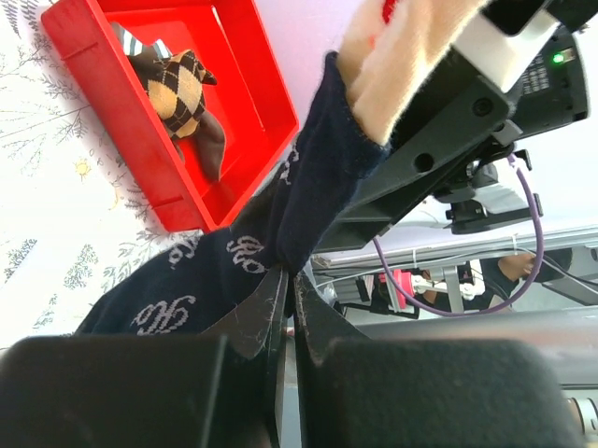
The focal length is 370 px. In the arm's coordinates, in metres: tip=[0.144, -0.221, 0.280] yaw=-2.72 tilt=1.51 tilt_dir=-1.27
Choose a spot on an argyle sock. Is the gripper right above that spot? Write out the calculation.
Argyle sock: pixel (177, 89)
Where the gripper would land: left of the image
Gap right in the image ≈ 0.063 m
Gap up in the image ≈ 0.282 m
Image right, in the arm's axes = (cos(yaw), sin(yaw)) = (cos(-2.72), sin(-2.72)) = (-0.912, -0.409)
Image up, in the arm's axes = (-sin(yaw), cos(yaw)) = (0.409, -0.912)
Move = gap right × image right + gap up × image up = 0.063 × (-0.912, -0.409) + 0.282 × (0.409, -0.912) = (0.058, -0.283) m
Goal = tip + move = (0.144, -0.221) + (0.058, -0.283) = (0.202, -0.504) m
Distance to move = √(0.058² + (-0.283)²) = 0.289 m
Lined up (within 0.02 m)? 0.289 ≥ 0.02, so no
